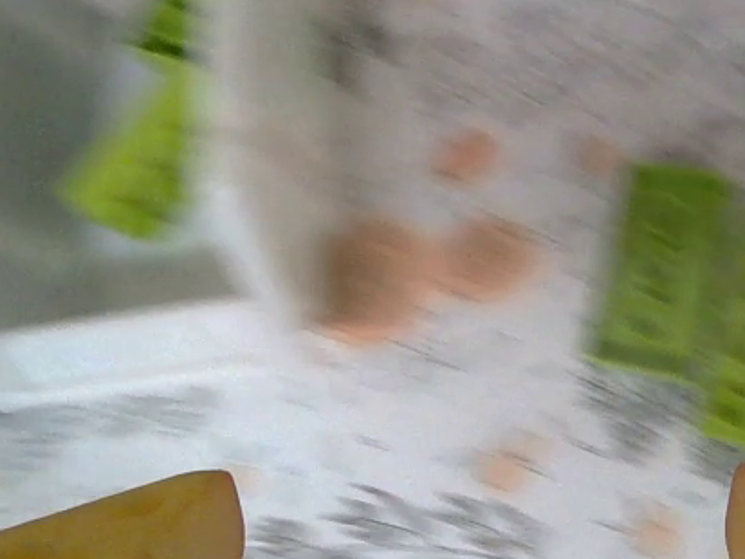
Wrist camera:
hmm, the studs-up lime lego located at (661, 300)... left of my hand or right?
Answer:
right
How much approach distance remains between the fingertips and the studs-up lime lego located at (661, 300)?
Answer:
10.8 cm
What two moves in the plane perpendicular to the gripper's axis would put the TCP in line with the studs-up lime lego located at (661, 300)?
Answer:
5.3 cm right; 3.2 cm down
